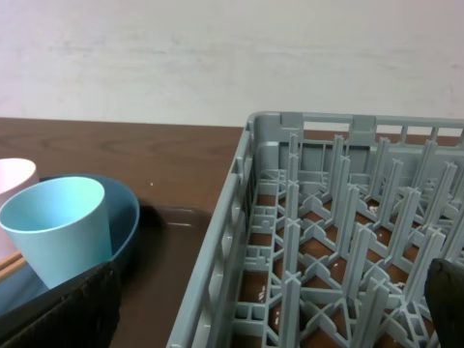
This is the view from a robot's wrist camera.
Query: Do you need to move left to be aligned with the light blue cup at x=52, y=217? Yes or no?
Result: yes
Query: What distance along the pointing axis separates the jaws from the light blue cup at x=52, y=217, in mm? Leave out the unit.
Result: 167
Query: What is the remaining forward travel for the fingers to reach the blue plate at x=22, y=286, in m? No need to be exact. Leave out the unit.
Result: 0.14
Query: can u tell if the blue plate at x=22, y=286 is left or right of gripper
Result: left
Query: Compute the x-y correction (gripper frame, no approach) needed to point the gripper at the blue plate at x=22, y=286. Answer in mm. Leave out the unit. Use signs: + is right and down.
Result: (-222, 141)
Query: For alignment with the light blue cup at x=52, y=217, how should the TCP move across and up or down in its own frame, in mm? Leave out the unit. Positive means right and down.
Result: (-195, 84)
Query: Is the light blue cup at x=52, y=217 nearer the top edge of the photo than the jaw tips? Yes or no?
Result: yes
